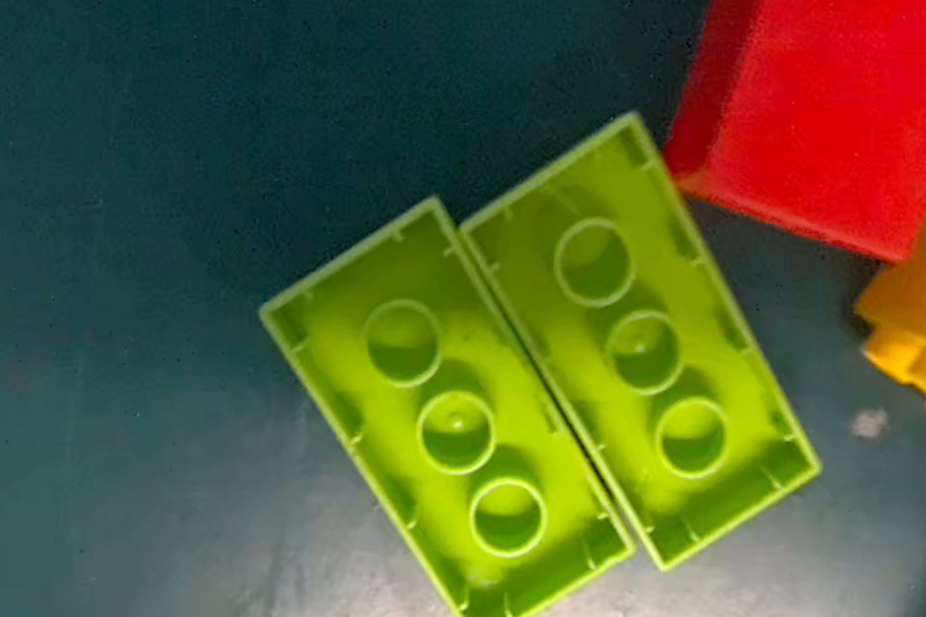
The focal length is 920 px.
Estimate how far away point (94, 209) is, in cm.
14.8
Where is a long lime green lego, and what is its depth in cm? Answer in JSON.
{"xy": [589, 245], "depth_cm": 14.4}
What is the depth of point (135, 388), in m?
0.155
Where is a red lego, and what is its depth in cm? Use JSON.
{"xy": [853, 17], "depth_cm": 12.2}
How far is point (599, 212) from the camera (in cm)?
14.3
